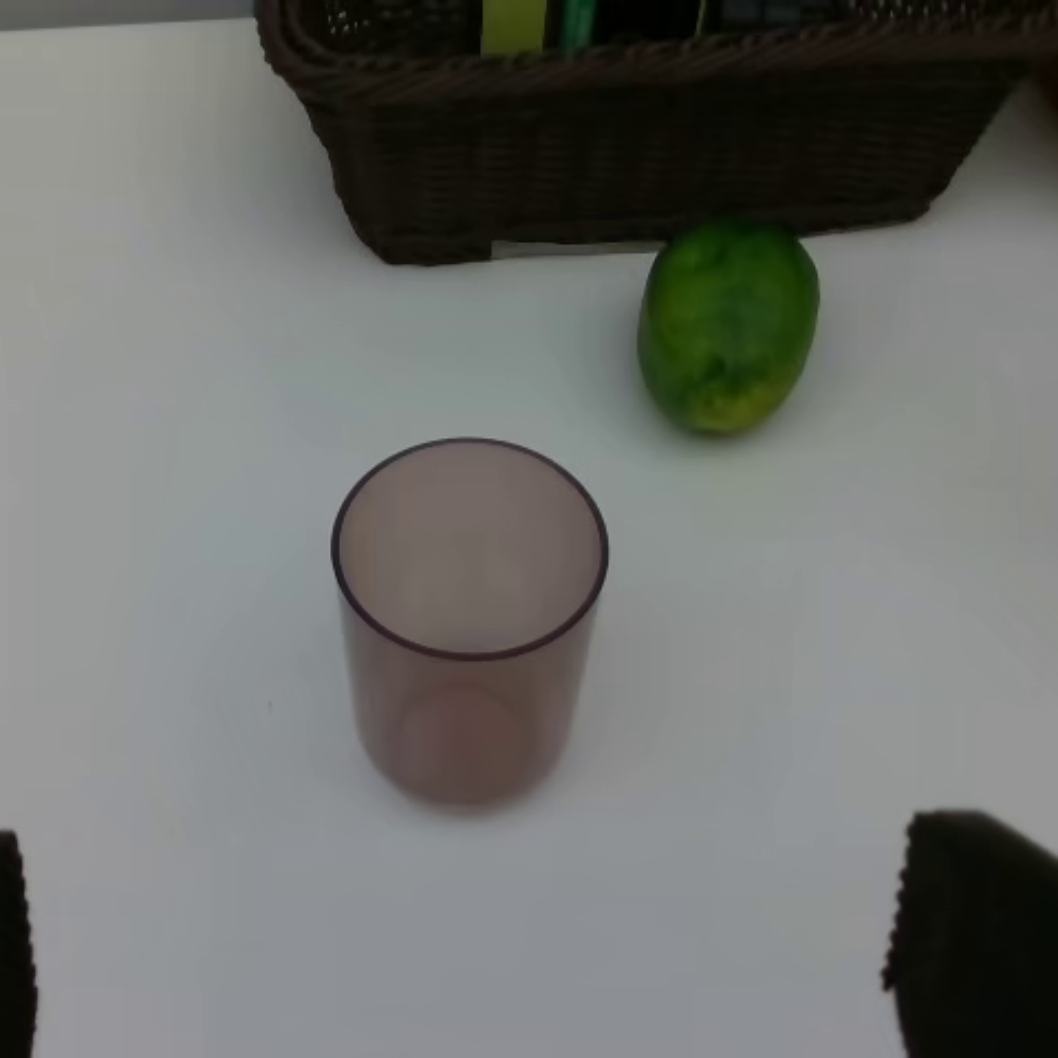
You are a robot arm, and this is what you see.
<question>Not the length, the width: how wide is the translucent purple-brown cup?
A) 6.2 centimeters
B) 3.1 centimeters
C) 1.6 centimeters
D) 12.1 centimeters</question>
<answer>A</answer>
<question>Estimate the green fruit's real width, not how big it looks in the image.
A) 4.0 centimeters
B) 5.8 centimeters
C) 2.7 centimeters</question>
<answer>B</answer>
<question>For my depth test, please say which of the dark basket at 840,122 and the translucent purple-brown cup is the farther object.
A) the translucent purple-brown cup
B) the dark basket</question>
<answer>B</answer>
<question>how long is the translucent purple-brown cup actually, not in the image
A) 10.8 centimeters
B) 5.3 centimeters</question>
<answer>A</answer>
